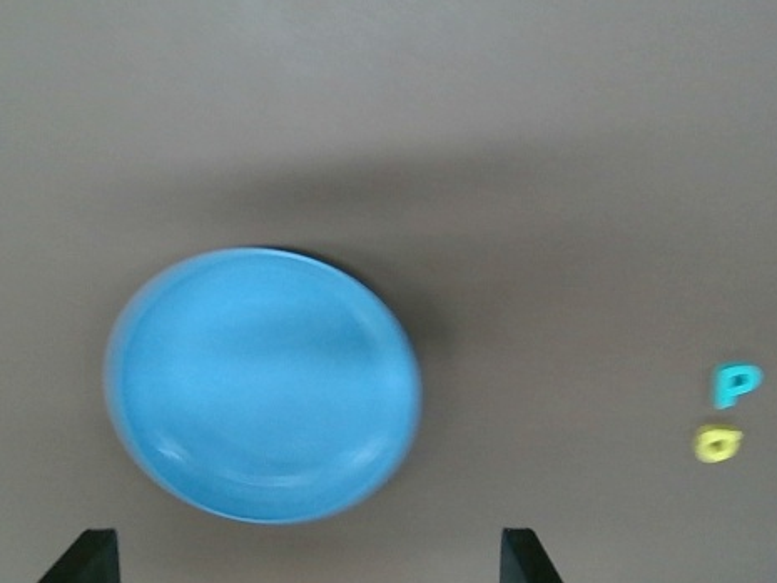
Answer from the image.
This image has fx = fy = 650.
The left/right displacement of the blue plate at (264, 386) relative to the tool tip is 0.05m left.
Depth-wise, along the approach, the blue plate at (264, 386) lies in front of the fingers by 0.27m.
